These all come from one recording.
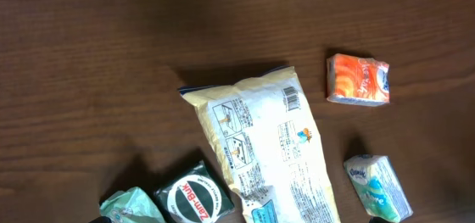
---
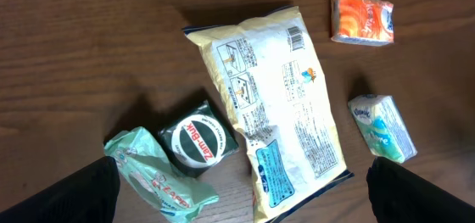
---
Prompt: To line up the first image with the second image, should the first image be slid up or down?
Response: up

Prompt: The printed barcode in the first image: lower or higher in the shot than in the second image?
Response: lower

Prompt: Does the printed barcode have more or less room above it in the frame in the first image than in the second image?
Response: more

